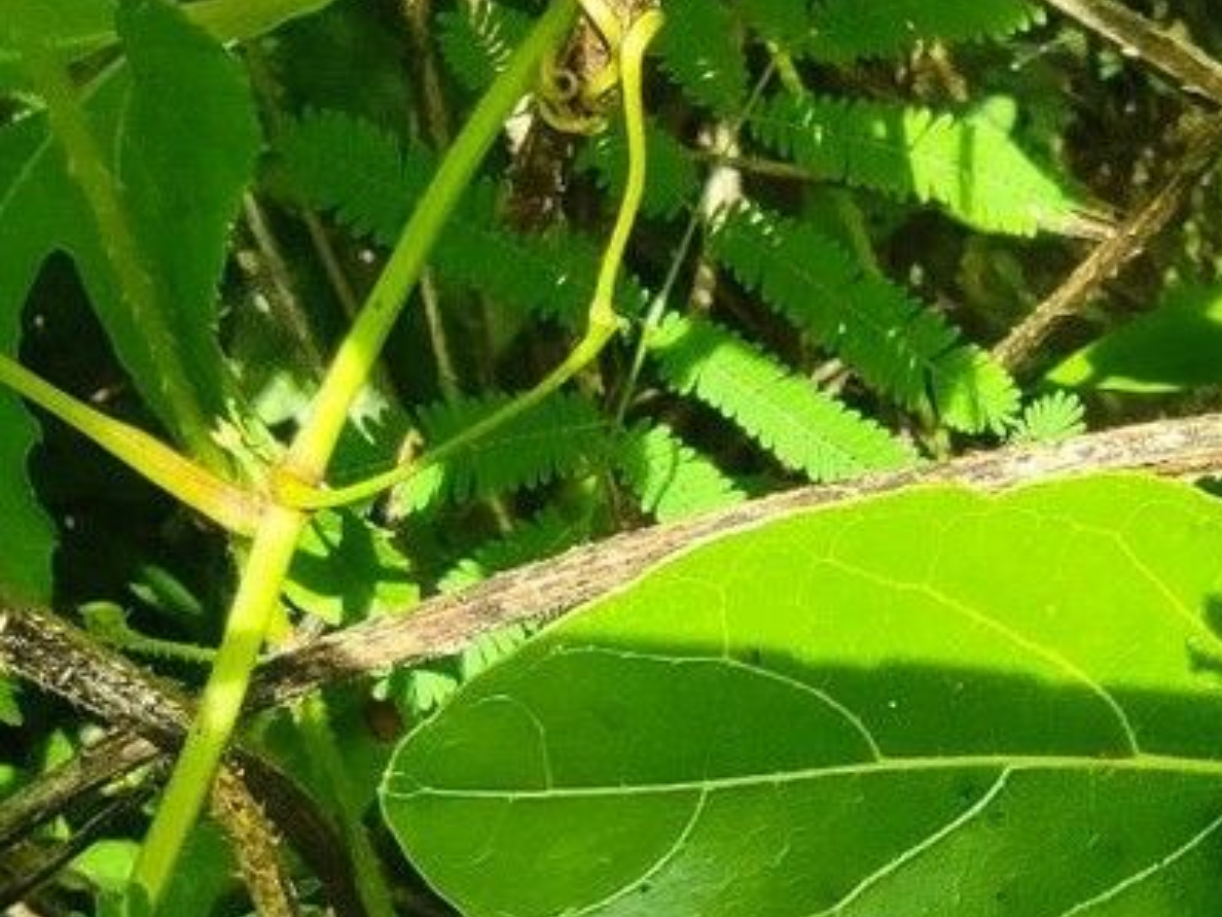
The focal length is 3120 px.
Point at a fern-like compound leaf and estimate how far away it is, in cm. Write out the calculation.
Location: (921, 159)
Endpoints: (751, 112), (1075, 202)
Size in the image = √((1075 − 751)² + (202 − 112)²) = 336 px
Real size ≈ 4.2 cm
Depth = focal length × real size / size in the image = 3120 × 4.2 / 336 = 39.0 cm
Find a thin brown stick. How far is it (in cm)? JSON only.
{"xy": [1100, 452], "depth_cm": 30.6}
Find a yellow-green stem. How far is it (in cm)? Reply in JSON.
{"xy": [319, 449], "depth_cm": 32.7}
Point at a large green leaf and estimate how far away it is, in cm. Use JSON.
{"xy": [905, 764], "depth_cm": 29.6}
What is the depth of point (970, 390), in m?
0.383
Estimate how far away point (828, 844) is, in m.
0.297
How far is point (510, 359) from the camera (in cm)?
42.3
